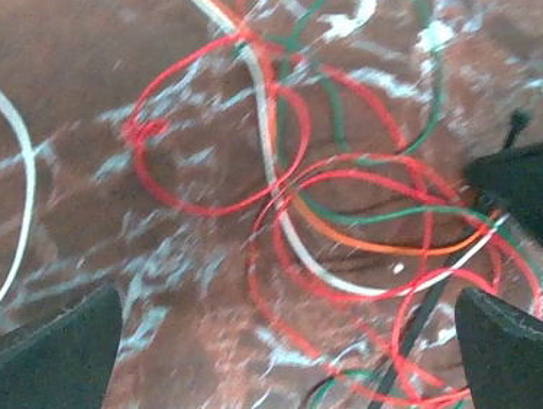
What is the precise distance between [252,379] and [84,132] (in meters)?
0.123

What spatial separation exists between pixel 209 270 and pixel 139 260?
0.094ft

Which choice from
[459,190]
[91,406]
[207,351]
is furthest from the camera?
[459,190]

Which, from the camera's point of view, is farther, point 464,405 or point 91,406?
point 464,405

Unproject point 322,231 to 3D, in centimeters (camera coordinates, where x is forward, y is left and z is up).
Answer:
(25.2, -2.3, -1.2)

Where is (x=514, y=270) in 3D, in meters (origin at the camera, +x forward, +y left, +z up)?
(0.272, -0.119, -0.032)

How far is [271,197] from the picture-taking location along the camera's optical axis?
250mm

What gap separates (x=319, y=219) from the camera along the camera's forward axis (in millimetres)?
253

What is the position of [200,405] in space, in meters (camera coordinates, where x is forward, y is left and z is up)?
(0.226, 0.029, -0.081)

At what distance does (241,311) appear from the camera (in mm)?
237

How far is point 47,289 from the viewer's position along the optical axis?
221 millimetres

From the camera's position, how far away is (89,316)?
0.435ft

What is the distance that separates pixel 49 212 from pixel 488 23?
0.778ft

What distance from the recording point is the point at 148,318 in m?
0.228

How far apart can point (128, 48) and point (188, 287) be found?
0.348 feet

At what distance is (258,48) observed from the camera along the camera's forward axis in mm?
263

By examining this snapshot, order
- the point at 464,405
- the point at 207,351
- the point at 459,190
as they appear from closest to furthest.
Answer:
the point at 207,351, the point at 464,405, the point at 459,190

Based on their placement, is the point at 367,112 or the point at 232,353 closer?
the point at 232,353

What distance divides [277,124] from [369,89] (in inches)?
2.01

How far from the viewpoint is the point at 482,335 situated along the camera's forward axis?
0.423 feet

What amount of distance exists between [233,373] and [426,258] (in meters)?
0.103

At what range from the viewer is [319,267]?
0.249m

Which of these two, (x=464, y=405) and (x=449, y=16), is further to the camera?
(x=449, y=16)
